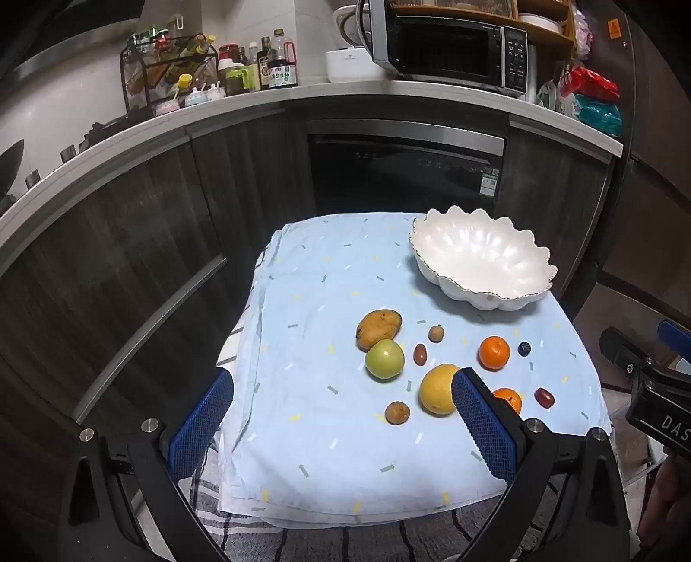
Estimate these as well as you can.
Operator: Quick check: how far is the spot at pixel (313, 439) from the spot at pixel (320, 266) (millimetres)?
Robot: 311
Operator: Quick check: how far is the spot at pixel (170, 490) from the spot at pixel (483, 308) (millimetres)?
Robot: 403
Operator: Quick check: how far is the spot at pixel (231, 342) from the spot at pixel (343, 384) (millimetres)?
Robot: 183
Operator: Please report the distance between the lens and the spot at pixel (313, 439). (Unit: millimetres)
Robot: 265
